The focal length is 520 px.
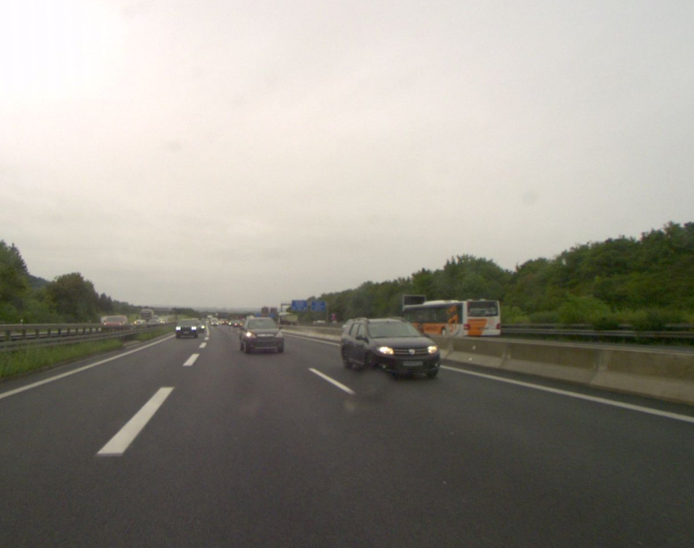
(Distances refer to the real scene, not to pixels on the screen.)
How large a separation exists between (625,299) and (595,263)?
14.7m

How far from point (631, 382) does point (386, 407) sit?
4652 millimetres

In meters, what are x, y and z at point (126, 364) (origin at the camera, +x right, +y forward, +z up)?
(-8.36, 17.89, -3.38)

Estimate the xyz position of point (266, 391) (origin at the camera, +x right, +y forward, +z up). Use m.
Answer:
(-1.92, 11.35, -2.66)

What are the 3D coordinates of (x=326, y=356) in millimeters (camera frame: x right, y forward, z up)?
(-1091, 21189, -3418)

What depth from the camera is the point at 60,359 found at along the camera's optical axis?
17.4m

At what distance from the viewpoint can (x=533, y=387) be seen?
1273cm

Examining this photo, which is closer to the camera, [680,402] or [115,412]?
[115,412]

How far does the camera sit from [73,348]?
20.7 meters

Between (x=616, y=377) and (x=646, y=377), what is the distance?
29.9 inches

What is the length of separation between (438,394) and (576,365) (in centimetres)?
321

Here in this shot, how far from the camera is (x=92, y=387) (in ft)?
38.9

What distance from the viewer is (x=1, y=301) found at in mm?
51954

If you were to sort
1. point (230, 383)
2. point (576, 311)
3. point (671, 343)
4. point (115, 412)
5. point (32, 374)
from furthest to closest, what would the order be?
point (576, 311), point (671, 343), point (32, 374), point (230, 383), point (115, 412)

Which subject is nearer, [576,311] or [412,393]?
[412,393]

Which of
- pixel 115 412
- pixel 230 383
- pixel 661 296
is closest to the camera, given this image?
pixel 115 412

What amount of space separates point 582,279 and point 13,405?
8203 centimetres

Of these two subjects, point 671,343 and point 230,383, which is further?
point 671,343

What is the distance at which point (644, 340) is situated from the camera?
3260cm

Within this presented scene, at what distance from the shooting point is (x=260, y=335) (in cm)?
2362

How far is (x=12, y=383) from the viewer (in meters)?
12.6

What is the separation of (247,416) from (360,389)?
396 centimetres

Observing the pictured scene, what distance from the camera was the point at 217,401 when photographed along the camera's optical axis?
9759 mm
